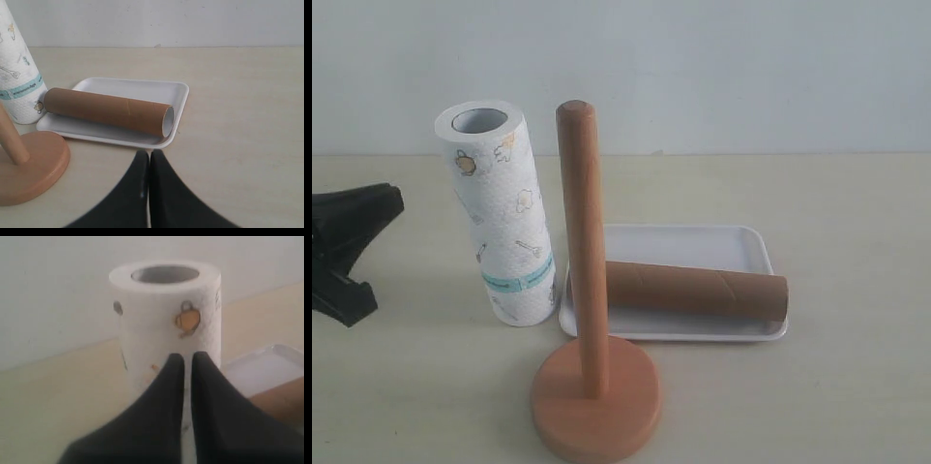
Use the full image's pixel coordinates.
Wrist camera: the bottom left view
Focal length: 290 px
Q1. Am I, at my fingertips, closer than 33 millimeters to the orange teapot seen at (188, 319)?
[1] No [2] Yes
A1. 1

